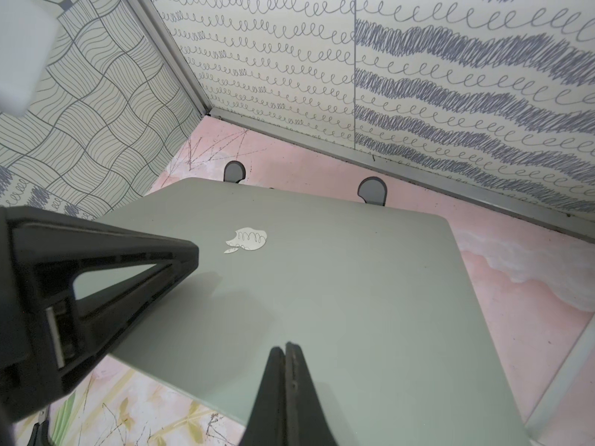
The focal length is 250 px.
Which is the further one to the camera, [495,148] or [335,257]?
[495,148]

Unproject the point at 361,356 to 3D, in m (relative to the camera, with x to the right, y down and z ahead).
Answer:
(0.029, 0.058, 0.119)

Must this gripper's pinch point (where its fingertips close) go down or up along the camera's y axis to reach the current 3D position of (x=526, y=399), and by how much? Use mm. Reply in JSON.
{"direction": "down", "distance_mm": 124}

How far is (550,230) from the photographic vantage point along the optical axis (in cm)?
34.0

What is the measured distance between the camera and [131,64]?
0.451m

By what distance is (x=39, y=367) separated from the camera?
2.99 inches

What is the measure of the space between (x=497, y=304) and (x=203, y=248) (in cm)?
34.8

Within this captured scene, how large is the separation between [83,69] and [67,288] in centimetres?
48.7

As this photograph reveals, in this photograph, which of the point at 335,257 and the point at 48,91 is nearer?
the point at 335,257

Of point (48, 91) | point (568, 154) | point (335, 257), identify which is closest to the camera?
point (335, 257)

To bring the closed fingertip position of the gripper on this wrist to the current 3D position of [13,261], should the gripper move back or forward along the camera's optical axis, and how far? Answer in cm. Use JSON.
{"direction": "back", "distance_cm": 2.3}

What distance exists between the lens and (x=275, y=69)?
1.322 feet

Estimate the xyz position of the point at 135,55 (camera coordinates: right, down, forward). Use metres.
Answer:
(-0.310, -0.299, 0.452)

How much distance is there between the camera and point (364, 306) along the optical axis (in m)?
0.145

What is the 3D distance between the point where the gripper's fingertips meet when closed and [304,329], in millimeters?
35

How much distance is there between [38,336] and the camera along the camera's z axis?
0.263 feet

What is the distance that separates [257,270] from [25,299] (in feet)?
0.364

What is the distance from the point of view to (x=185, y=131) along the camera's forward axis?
606 mm

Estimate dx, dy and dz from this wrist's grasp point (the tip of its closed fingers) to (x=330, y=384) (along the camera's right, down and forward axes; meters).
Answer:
(0.019, 0.015, 0.011)

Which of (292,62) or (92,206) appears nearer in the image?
(292,62)

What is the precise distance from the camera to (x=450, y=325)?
0.137 m

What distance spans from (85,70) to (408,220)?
1.775 feet

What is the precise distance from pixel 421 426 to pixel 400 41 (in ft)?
1.057

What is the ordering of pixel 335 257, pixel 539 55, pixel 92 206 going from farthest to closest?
pixel 92 206 → pixel 539 55 → pixel 335 257

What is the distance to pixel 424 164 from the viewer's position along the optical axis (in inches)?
16.27

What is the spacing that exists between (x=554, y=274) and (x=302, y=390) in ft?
1.300

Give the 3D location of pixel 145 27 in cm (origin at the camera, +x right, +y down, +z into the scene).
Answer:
(-28.7, -34.2, 44.4)
